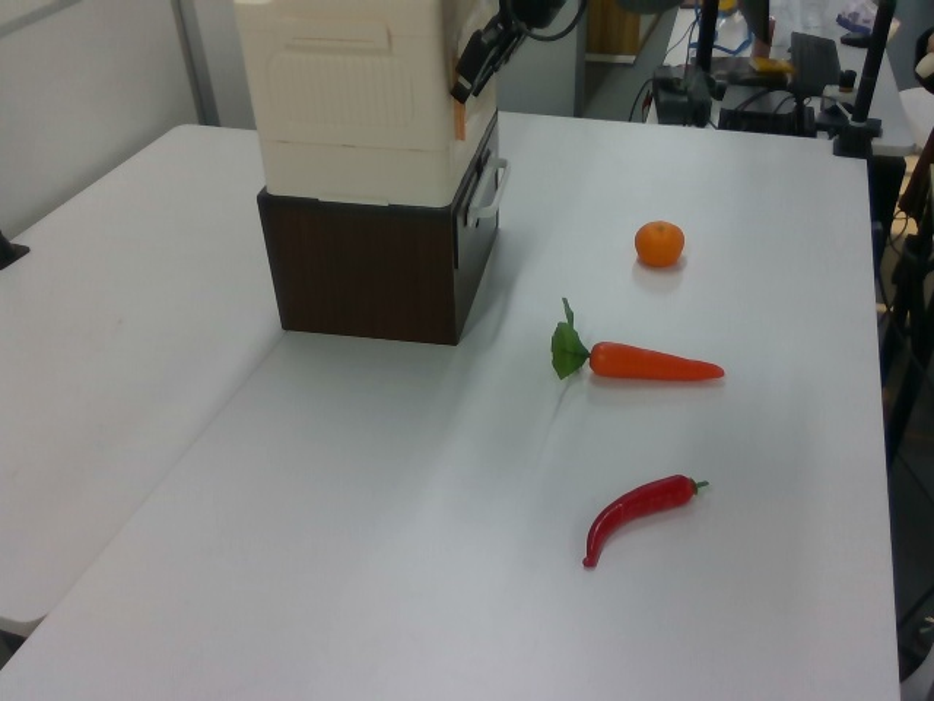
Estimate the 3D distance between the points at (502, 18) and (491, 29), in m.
0.018
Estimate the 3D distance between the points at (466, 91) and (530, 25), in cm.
11.3
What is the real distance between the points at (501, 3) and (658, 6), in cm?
20.3
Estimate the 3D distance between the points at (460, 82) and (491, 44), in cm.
8.1
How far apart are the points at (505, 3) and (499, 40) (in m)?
0.039
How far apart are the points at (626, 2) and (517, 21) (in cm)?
16.3
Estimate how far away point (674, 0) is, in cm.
83.0
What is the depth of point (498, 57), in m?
1.012
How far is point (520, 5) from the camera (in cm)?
96.0
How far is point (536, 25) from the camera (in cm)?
97.8
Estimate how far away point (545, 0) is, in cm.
95.5
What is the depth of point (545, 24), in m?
0.984
